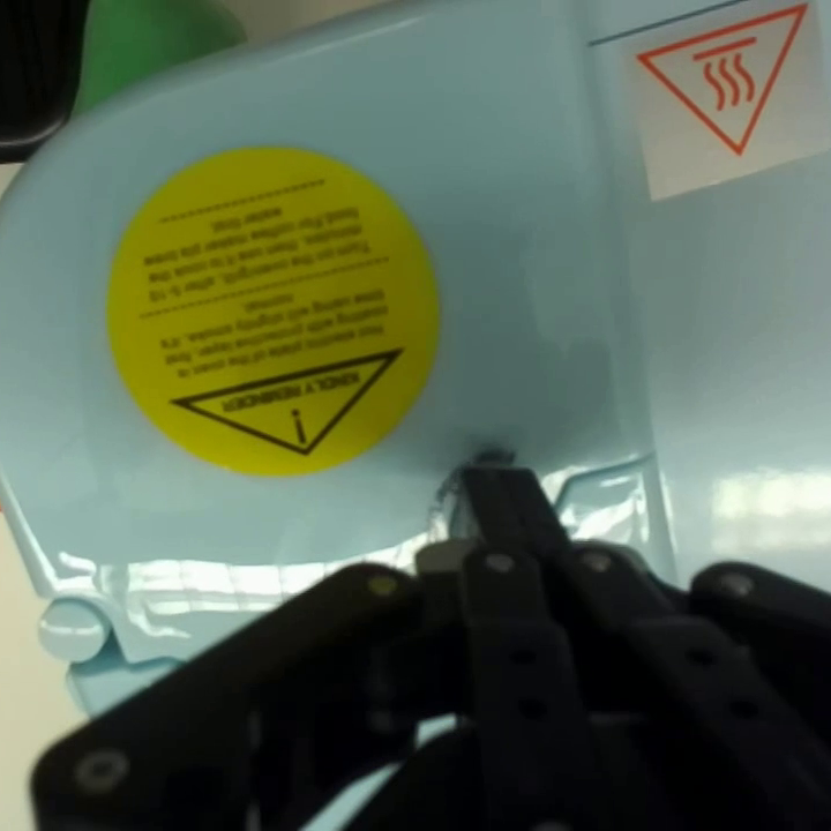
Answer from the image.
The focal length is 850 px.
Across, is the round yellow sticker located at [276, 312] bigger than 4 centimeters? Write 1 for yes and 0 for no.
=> 1
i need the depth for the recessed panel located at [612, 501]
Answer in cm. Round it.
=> 18 centimeters.
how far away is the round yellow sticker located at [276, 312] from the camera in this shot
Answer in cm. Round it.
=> 16 centimeters.
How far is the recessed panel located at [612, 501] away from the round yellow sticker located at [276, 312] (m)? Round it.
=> 0.08 meters.
